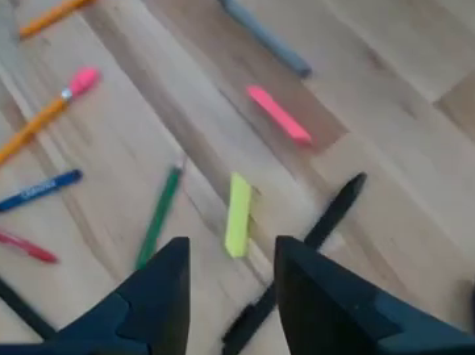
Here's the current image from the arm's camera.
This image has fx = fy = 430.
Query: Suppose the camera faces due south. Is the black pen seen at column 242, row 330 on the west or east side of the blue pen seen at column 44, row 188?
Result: west
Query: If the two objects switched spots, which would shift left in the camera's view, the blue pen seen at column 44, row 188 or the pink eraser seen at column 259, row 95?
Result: the pink eraser
